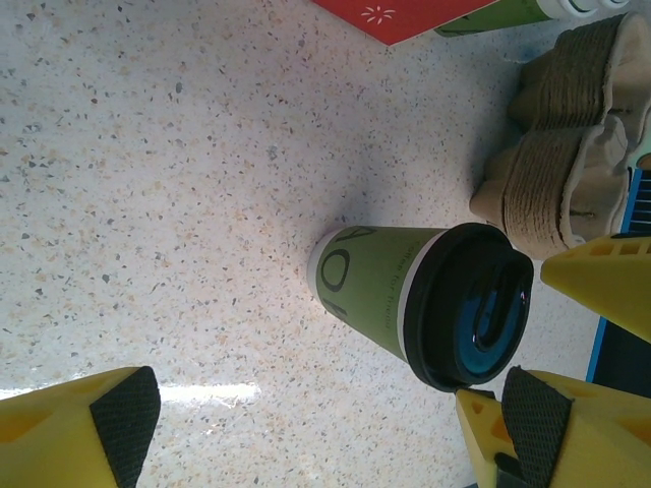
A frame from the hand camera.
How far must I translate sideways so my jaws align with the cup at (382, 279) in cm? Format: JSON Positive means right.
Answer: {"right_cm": 2.6}
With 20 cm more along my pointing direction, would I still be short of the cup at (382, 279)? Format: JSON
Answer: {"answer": false}
